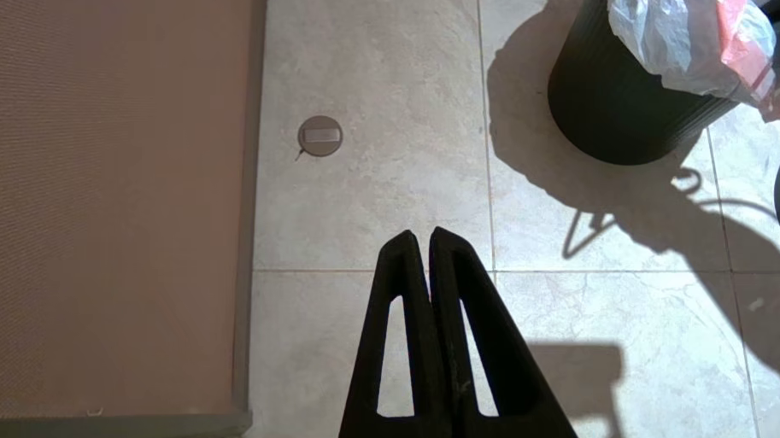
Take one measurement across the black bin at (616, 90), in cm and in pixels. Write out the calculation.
Real span ≈ 19.4 cm
Opposite edges: (563, 43), (678, 145)
Span in pixels = √((678 − 563)² + (145 − 43)²) = 154 px
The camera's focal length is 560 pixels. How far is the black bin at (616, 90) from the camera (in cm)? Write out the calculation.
Depth = focal length × real span ÷ span in pixels = 560 × 19.4 ÷ 154 = 70.5 cm
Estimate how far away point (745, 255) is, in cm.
73.0
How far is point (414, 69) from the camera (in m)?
0.808
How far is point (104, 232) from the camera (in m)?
0.348
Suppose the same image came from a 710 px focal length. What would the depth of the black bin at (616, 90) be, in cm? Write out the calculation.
Depth = focal length × real span ÷ span in pixels = 710 × 19.4 ÷ 154 = 89.4 cm
